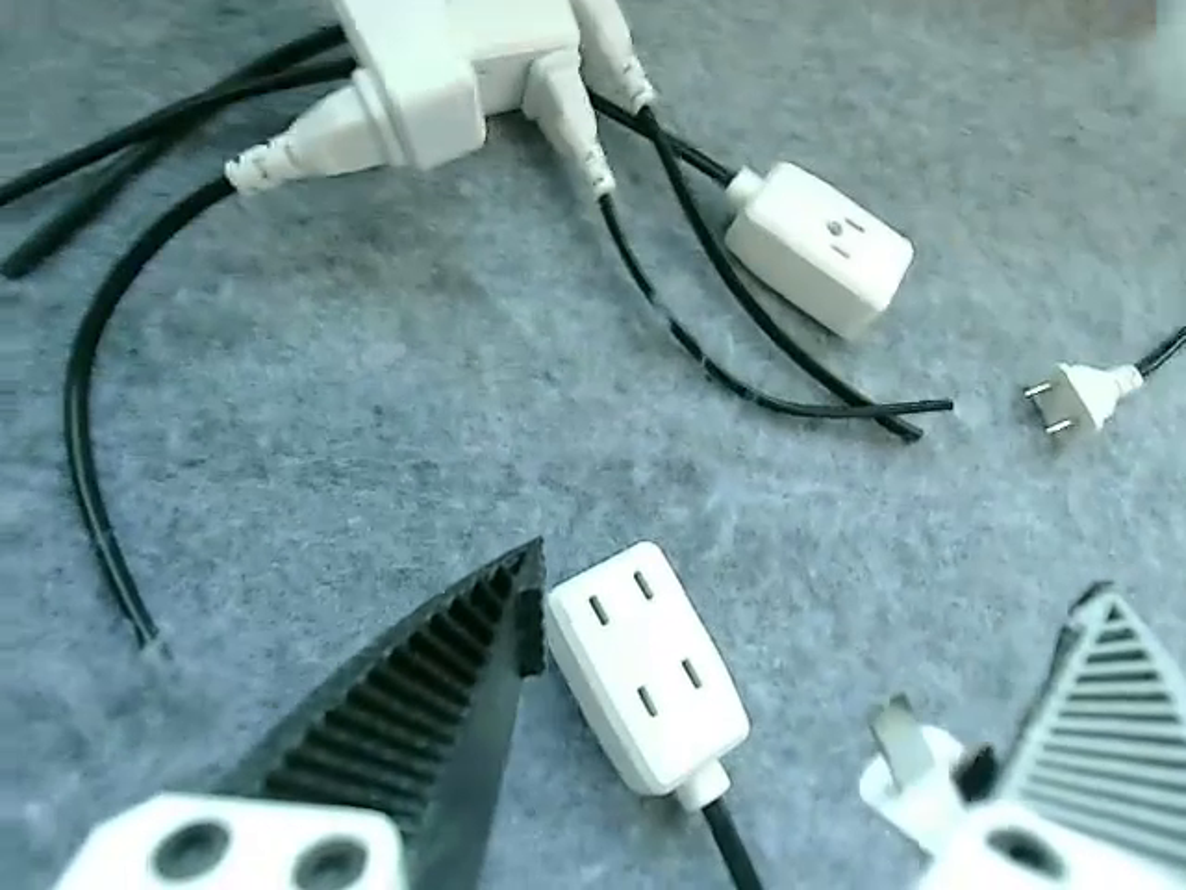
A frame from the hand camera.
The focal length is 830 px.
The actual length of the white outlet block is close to 5.6 centimeters.
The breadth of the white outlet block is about 3.2 centimeters.
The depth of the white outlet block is 18.3 centimeters.
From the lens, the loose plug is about 25.4 centimeters away.
